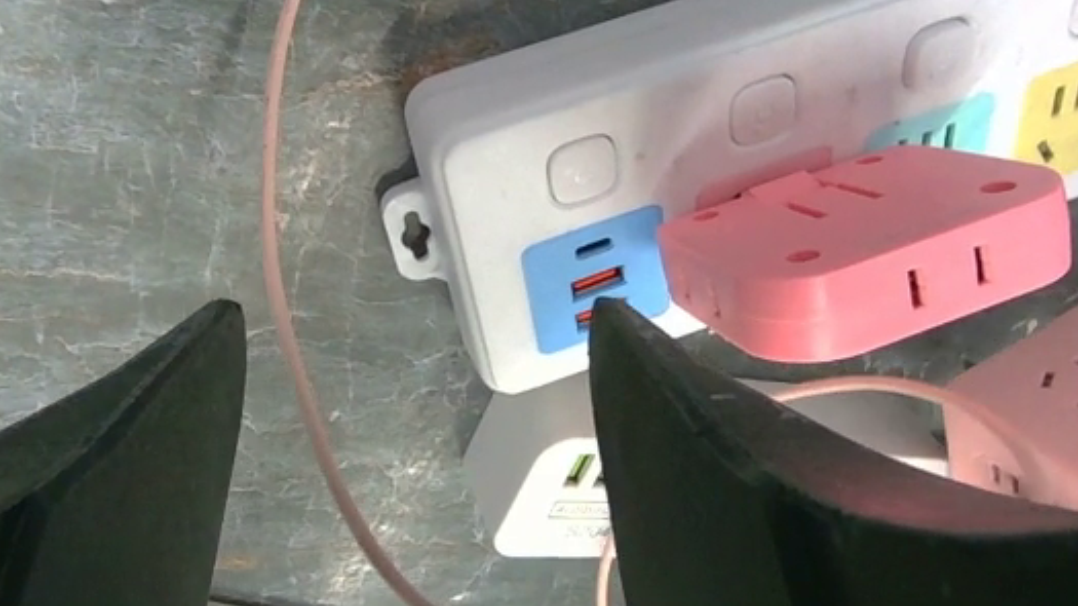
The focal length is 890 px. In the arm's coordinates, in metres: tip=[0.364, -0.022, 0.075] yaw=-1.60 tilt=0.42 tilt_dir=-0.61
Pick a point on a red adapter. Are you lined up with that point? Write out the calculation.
Red adapter: pixel (877, 253)
Going straight down, the gripper lands at: (345, 149)
Offset right in the image ≈ 0.076 m
Offset up in the image ≈ 0.011 m, after correcting for the viewing angle (in raw pixels, the point is below the landing spot)
Image right, in the arm's axes = (cos(yaw), sin(yaw)) = (cos(-1.60), sin(-1.60)) = (-0.029, -1.000)
Image up, in the arm's axes = (-sin(yaw), cos(yaw)) = (1.000, -0.029)
Move = offset right × image right + offset up × image up = 0.076 × (-0.029, -1.000) + 0.011 × (1.000, -0.029) = (0.009, -0.076) m
Target = tip + move = (0.364, -0.022) + (0.009, -0.076) = (0.373, -0.098) m
Length of the move = √(0.009² + (-0.076)²) = 0.077 m
Lined up (within 0.02 m)? 0.077 ≥ 0.02, so no
